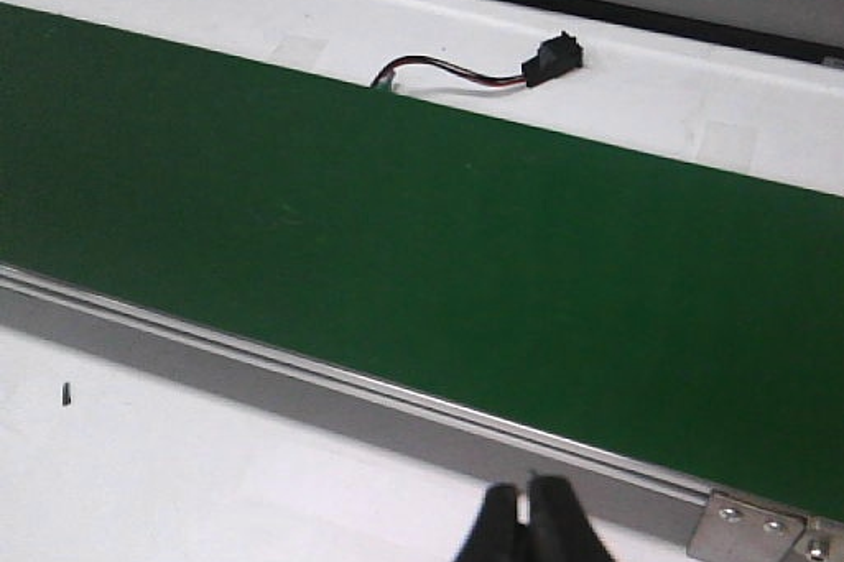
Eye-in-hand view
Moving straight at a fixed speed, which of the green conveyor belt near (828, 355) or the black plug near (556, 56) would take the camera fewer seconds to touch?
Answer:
the green conveyor belt
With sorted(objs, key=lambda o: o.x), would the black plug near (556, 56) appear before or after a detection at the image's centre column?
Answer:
after
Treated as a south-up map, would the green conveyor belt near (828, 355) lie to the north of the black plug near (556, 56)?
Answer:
yes
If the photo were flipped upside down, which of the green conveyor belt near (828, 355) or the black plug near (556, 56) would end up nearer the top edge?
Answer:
the green conveyor belt
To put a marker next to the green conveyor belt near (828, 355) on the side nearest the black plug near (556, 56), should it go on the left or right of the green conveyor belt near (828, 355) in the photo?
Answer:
left
